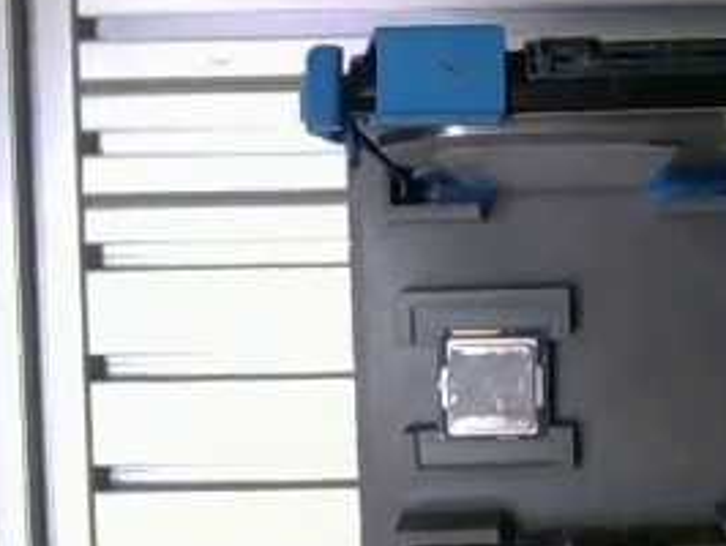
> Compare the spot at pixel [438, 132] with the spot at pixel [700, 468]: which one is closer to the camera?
spot at pixel [438, 132]
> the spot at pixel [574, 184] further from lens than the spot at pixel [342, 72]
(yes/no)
yes
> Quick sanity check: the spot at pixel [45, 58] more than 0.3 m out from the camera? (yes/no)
yes
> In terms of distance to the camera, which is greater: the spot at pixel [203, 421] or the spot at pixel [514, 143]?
spot at pixel [203, 421]
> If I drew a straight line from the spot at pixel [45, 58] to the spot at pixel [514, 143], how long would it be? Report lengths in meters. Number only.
0.218
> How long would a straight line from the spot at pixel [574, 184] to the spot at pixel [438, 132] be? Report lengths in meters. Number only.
0.123
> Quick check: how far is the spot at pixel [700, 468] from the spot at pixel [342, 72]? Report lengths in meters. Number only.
0.212
